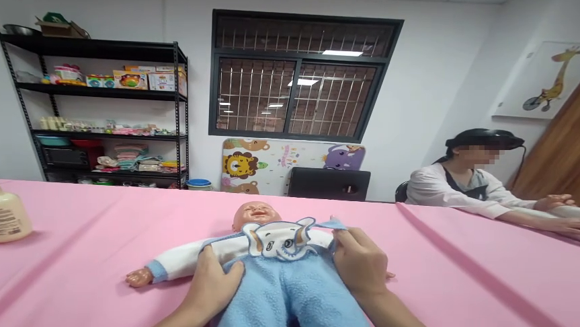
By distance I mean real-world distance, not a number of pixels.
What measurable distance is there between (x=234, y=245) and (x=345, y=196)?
2694 millimetres

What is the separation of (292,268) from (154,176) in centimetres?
230.6

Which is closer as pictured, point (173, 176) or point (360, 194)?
point (173, 176)

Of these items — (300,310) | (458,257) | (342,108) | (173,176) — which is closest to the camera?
(300,310)

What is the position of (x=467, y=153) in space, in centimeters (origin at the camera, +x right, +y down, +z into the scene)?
(83.9, -4.5, 133.8)

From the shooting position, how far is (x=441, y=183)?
4.203ft

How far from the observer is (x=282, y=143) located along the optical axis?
2.522 m

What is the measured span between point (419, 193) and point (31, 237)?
158.6 centimetres

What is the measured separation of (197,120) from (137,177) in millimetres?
1068

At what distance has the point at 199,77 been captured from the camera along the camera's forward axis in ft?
6.898

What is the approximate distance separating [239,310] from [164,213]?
1.491ft

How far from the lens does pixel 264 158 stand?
242.8cm

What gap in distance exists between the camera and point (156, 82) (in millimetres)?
1770

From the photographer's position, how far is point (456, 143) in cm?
137.8

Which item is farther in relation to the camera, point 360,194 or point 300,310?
point 360,194

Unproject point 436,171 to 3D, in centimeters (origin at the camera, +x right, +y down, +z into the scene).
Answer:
(73.4, 7.5, 135.7)

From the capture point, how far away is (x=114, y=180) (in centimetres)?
205.6

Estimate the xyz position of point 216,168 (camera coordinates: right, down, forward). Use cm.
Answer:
(-79.2, 6.1, 225.7)

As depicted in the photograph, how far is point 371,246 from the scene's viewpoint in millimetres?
301

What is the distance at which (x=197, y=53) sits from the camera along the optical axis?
6.898ft

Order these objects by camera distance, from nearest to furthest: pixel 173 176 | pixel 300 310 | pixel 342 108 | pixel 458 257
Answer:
pixel 300 310 < pixel 458 257 < pixel 173 176 < pixel 342 108

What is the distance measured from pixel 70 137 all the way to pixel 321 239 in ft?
9.007
